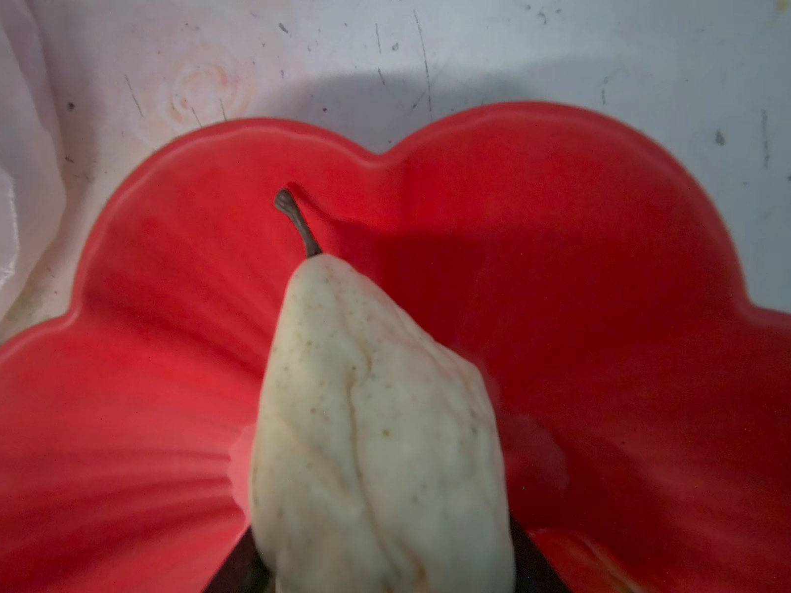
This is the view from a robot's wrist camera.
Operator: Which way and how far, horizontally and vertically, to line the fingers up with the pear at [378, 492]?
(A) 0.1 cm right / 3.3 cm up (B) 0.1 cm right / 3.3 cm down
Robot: (A)
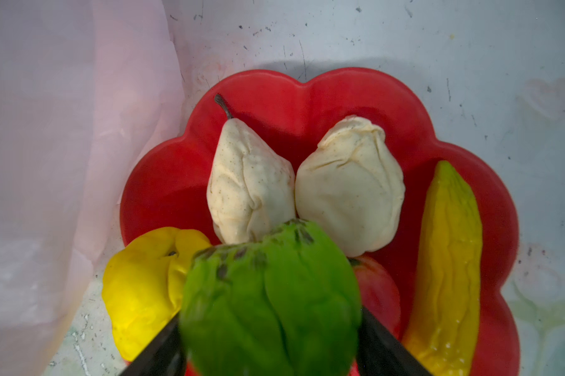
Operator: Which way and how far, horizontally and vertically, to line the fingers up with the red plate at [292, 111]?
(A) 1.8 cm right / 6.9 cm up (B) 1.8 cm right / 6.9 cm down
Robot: (A)
